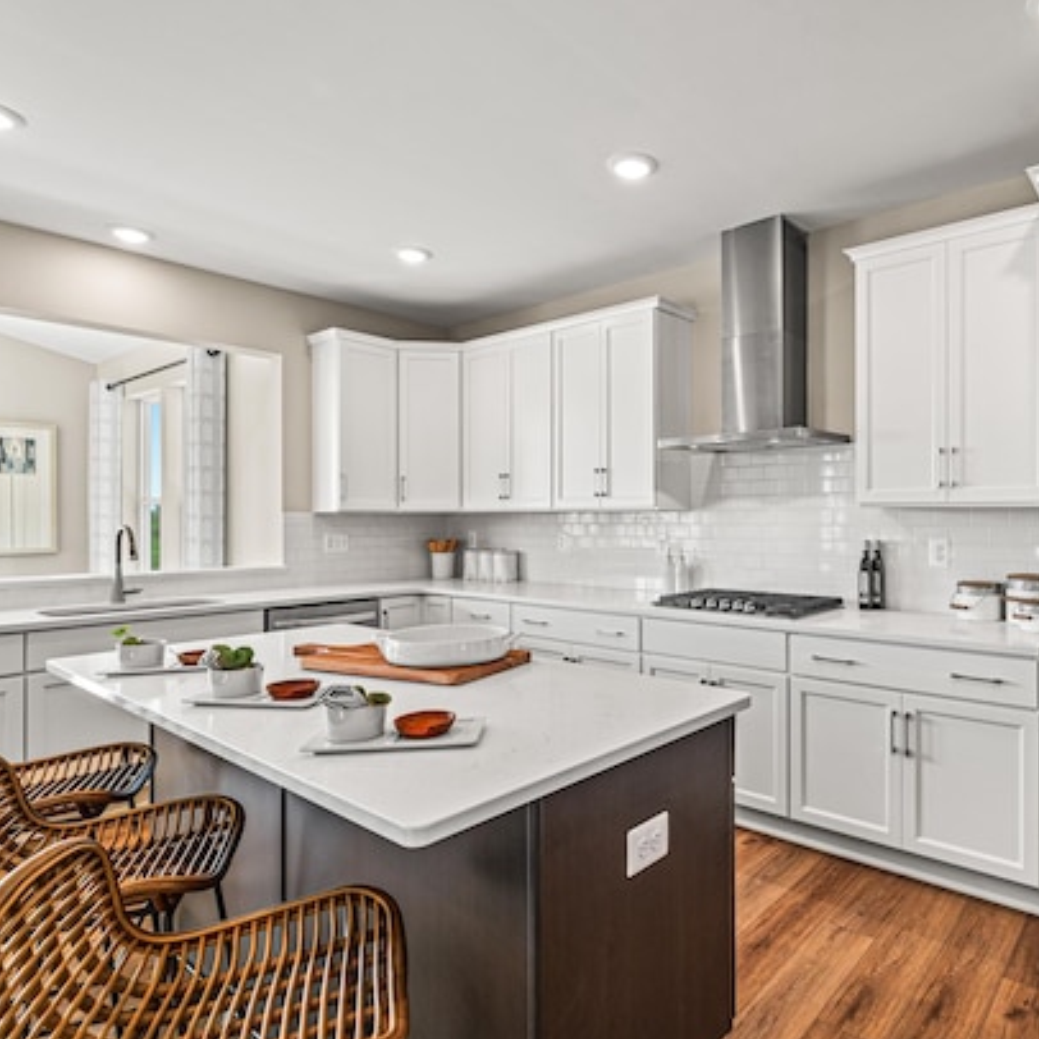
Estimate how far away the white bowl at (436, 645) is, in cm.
212.1
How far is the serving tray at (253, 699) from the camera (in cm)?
177.8
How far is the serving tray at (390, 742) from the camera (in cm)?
145.4
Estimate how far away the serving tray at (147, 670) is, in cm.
211.9
